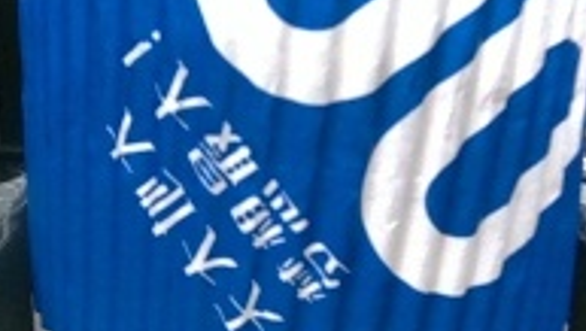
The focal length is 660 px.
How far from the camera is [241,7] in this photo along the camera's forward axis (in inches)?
2.14

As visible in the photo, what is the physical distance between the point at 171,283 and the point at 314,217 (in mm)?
15

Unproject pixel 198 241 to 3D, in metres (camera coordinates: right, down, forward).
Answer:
(-0.009, 0.007, 0.059)

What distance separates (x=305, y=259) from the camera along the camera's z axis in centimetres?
5.9

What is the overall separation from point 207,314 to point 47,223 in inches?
0.83

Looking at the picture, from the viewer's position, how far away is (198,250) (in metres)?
0.060

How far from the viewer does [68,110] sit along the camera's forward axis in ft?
0.201

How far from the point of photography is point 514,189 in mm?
64

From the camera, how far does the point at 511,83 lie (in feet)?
0.199

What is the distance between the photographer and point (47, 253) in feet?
0.228

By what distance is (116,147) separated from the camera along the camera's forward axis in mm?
59

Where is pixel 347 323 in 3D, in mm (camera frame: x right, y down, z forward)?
(5, 15, 61)

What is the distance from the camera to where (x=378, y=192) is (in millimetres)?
59

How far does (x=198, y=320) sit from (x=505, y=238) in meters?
0.030

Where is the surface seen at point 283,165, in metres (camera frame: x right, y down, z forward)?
(-0.001, 0.000, 0.057)

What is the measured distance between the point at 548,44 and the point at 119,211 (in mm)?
42
